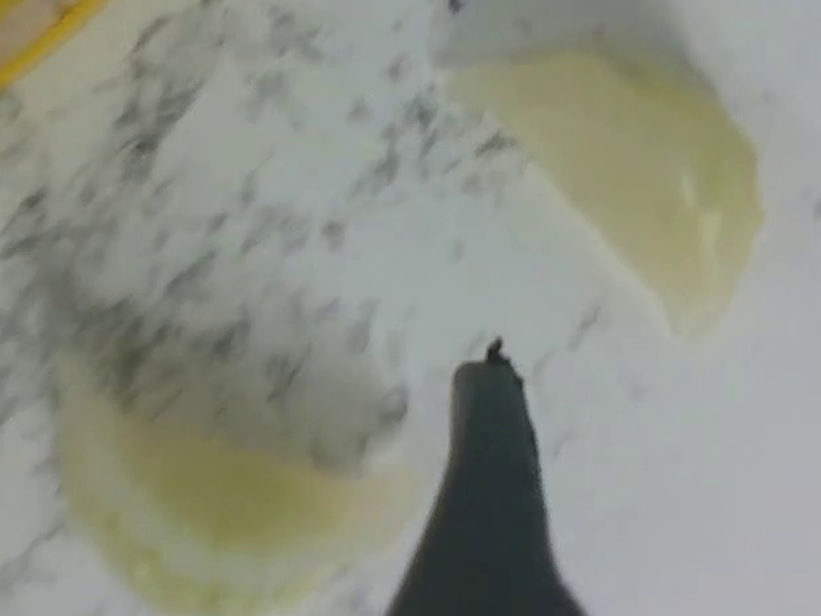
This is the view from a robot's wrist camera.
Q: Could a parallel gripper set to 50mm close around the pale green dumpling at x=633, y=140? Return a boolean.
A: true
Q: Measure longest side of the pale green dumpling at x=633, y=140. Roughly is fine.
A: 51mm
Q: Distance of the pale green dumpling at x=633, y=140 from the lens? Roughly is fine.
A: 204mm
